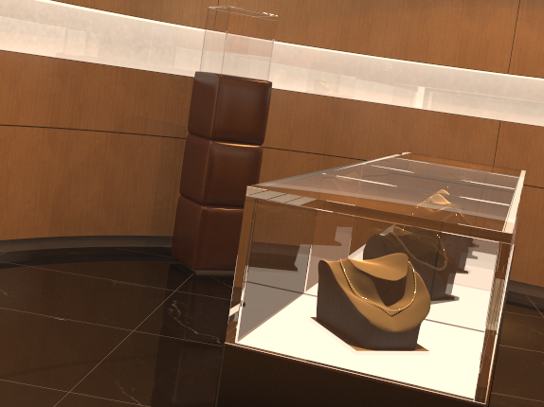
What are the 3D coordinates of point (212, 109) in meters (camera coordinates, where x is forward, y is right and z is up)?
(6.13, -0.43, 0.69)

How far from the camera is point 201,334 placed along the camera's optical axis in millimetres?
4876

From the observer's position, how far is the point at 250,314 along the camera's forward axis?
1971mm

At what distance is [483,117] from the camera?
7.22m

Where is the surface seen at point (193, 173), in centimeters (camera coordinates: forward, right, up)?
(632, -59, 23)

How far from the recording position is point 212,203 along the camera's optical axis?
246 inches

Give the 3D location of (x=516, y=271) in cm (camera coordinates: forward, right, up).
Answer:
(723, 209, -58)

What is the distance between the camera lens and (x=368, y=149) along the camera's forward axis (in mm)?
7385

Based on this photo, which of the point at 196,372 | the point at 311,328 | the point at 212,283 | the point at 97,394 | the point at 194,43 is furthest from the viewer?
the point at 194,43

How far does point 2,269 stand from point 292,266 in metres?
4.20

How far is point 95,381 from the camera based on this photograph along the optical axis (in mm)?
3948

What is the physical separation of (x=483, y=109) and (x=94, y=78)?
3.30m

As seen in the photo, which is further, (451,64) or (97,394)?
(451,64)

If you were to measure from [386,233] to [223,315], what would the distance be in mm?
3569

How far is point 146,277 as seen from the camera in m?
6.00

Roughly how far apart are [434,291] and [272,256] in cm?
37

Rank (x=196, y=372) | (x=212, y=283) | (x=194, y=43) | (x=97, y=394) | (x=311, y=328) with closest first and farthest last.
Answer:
(x=311, y=328)
(x=97, y=394)
(x=196, y=372)
(x=212, y=283)
(x=194, y=43)

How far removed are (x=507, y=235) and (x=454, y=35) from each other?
573 cm

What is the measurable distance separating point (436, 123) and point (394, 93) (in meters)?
0.45

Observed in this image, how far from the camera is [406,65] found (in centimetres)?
728

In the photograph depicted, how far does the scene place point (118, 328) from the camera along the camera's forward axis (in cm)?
477

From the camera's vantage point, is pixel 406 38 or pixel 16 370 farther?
pixel 406 38

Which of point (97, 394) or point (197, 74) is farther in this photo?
point (197, 74)
